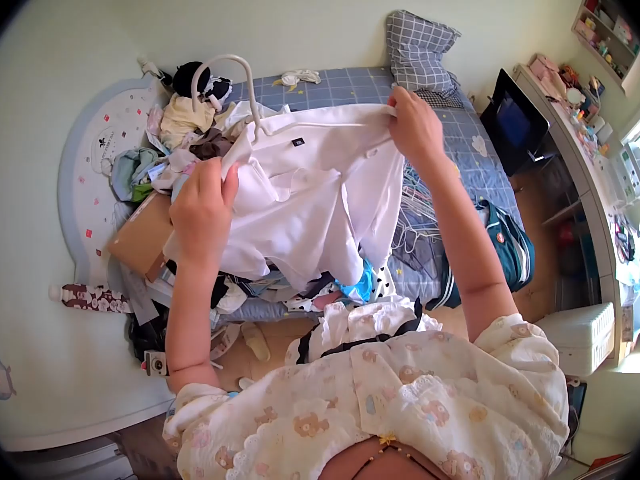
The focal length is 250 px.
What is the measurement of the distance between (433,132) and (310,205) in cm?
24.4

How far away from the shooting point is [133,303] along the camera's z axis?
2.934 ft

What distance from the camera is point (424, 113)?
0.924 ft

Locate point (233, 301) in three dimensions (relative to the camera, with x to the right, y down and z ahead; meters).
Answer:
(-0.361, 0.256, 0.968)

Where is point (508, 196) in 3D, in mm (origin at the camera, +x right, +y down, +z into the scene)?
(1048, -241, 1061)

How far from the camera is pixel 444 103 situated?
4.108 ft

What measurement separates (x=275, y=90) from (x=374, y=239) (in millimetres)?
1231

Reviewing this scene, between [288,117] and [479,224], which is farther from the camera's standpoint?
[479,224]

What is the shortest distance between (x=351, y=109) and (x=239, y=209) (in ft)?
0.657

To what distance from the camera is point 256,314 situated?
1005 millimetres

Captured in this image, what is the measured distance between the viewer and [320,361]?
34.4cm

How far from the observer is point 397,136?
1.016 feet

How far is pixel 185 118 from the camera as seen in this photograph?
1175 mm

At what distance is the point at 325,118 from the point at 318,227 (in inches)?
10.39

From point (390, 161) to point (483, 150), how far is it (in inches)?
47.23

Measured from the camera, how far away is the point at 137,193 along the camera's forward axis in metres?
0.963

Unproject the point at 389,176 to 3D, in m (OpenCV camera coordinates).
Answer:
(0.136, -0.125, 0.460)

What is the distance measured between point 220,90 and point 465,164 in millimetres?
1544

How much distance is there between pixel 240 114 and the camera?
1234 mm
